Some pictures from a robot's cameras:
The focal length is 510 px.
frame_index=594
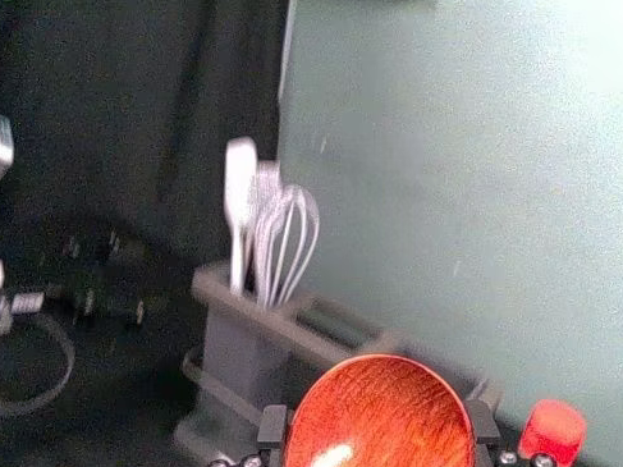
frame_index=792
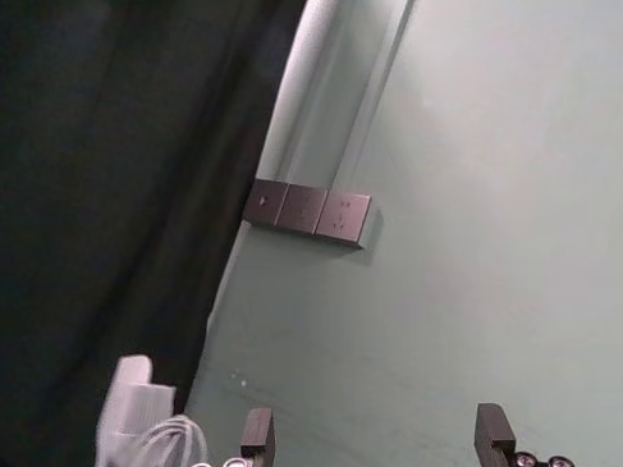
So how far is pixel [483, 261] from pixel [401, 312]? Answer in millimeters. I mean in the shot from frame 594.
190

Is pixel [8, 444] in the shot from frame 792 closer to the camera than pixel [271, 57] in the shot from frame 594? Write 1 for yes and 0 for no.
1

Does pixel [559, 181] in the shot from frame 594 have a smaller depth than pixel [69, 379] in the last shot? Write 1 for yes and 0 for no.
1

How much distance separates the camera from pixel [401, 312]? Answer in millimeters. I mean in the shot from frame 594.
934

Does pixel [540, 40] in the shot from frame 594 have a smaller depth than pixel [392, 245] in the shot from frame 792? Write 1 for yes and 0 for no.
1

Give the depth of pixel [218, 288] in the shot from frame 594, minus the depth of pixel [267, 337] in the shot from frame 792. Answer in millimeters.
-537

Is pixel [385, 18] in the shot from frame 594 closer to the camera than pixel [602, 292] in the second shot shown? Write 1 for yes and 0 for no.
0

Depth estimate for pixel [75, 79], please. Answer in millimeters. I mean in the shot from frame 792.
783

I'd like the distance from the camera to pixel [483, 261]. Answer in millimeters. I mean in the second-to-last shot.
825

